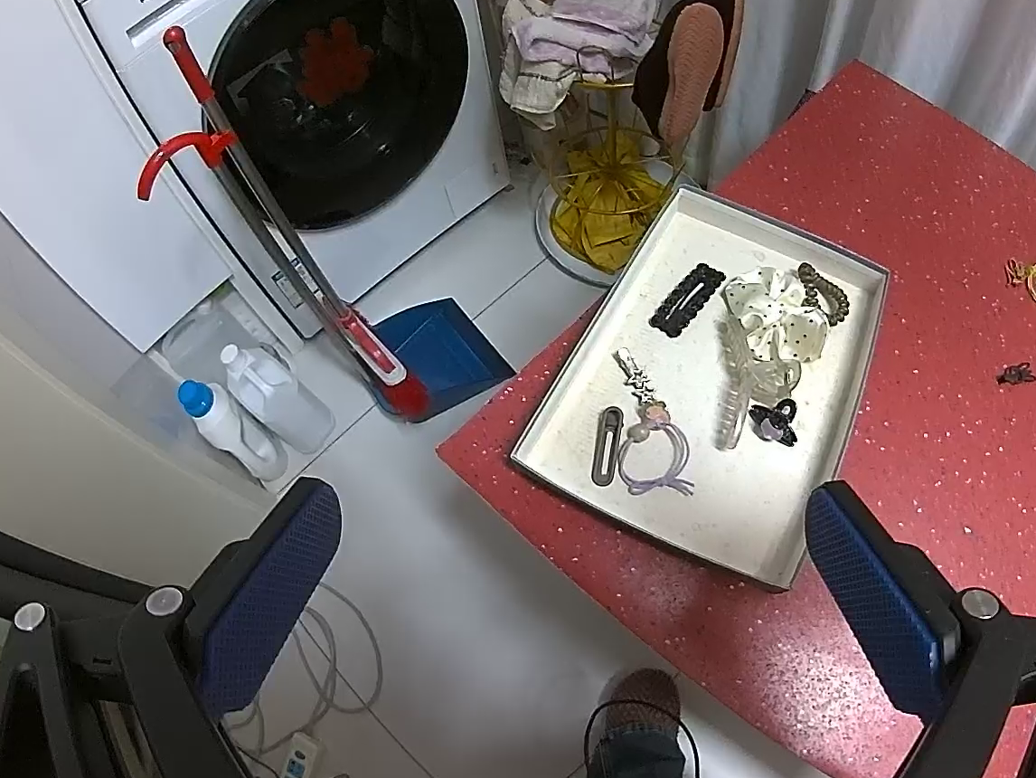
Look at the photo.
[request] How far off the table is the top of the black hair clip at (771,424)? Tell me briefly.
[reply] Its top is 25 mm up.
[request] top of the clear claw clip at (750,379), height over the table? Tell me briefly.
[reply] Its top is 25 mm up.
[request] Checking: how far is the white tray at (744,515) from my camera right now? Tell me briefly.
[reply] Maybe 372 mm.
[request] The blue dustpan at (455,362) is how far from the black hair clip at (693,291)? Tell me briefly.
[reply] I get 709 mm.
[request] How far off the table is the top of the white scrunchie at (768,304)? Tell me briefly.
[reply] Its top is 48 mm up.
